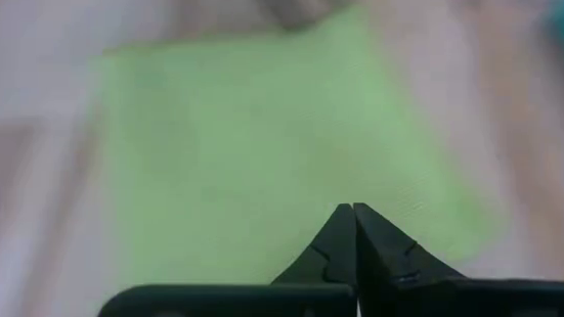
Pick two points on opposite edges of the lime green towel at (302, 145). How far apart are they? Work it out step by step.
True size ≈ 16.8 cm
Endpoints: (110, 169), (426, 130)
Size in the image = √((426 - 110)² + (169 - 130)²) = 318 px
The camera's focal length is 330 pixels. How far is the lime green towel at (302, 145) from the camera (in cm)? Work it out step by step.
Depth = focal length · true size / size in the image = 330 · 16.8 / 318 = 17.4 cm
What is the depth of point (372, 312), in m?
0.078
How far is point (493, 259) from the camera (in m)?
0.161
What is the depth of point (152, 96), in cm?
18.5
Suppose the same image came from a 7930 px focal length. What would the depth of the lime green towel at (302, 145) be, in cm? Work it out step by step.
Depth = focal length · true size / size in the image = 7930 · 16.8 / 318 = 418.9 cm
